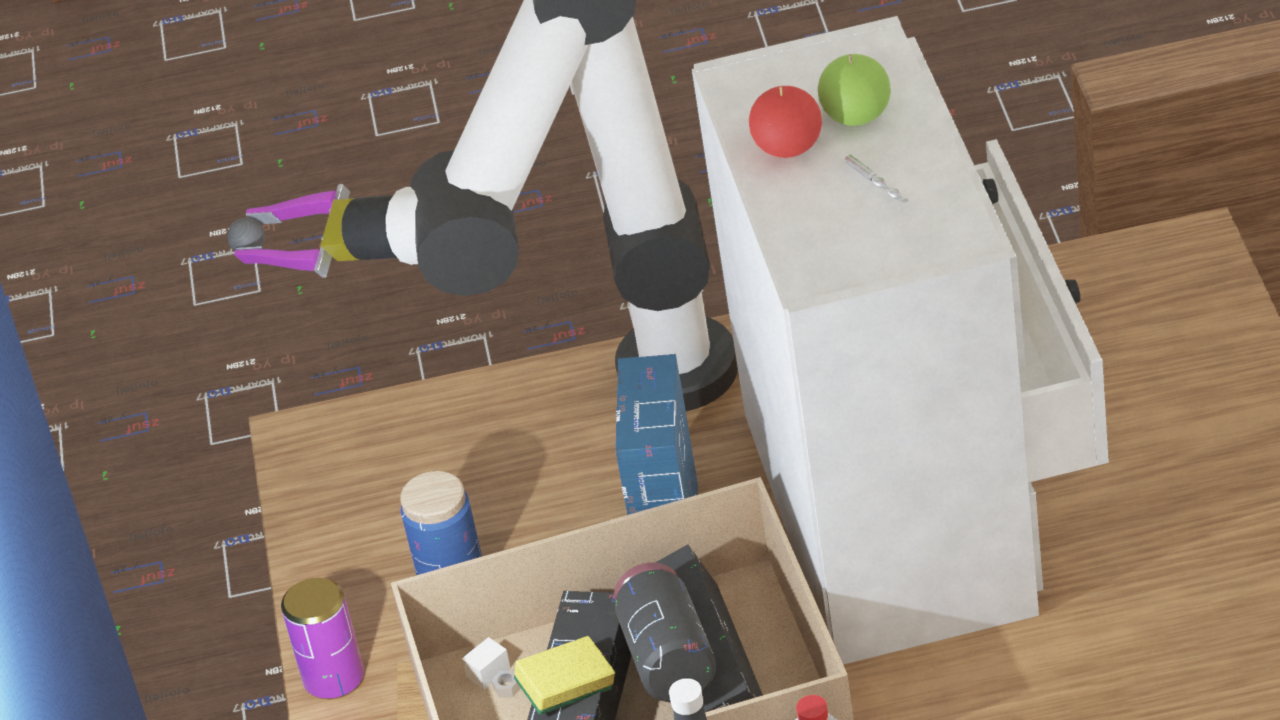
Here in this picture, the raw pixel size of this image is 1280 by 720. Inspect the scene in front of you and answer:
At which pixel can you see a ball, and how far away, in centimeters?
(245,234), 379.3 centimeters

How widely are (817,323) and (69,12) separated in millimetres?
3254

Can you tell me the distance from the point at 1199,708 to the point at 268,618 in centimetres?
192.5

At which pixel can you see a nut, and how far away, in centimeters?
[503, 679], 369.1 centimeters

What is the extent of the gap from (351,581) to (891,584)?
618 millimetres

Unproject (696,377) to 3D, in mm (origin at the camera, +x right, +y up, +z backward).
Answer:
(63, -20, -3958)

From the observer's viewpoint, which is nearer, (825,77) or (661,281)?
(825,77)

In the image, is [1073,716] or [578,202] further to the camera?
[578,202]

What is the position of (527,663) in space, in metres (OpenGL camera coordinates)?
(-0.113, -0.304, -3.560)

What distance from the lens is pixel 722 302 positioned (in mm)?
5512

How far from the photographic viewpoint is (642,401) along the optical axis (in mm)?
3701

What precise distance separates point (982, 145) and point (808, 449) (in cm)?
233.4

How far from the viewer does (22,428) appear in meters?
3.813

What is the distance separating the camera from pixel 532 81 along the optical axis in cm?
361.1

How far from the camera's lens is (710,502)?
3700 mm

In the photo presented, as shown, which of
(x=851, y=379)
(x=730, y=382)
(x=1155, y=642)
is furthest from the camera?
(x=730, y=382)

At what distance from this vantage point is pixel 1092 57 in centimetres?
584.2

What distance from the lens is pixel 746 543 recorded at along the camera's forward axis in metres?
3.752

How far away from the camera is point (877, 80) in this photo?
348.6cm
